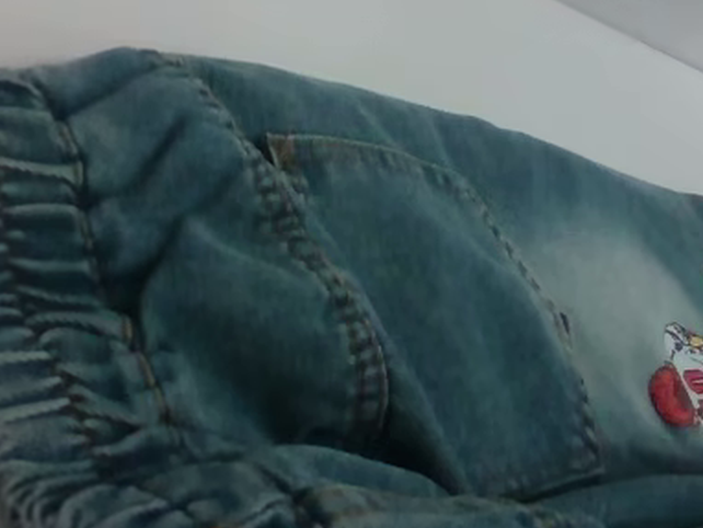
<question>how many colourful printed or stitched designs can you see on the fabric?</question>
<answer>just one</answer>
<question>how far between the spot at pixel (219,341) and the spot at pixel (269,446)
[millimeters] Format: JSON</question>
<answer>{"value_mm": 29}</answer>
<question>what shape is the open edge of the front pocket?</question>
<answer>it's a curved line, like an arc.</answer>
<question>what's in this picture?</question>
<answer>a close-up of blue denim bottoms with a gathered waistband and pockets, lying on a pale surface, with a bit of a red and white design showing at the right edge.</answer>
